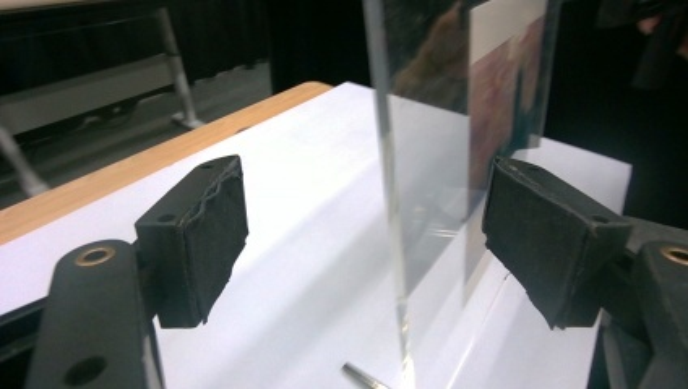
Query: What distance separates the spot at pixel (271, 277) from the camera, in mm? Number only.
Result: 330
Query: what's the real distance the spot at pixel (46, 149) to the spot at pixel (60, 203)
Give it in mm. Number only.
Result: 1675
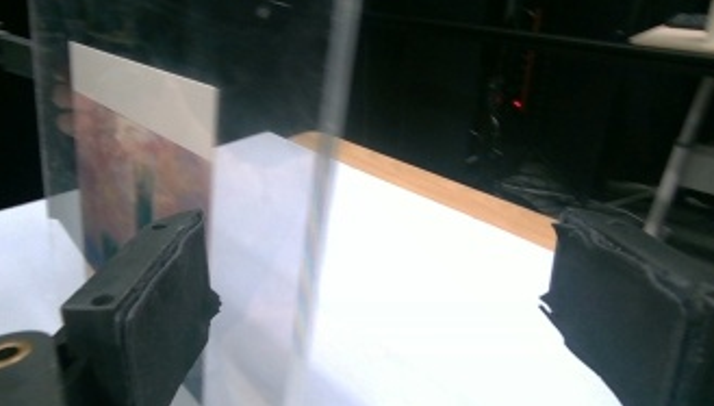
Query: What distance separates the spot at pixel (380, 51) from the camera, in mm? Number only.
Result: 1730
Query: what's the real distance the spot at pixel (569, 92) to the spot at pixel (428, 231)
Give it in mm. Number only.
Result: 1550
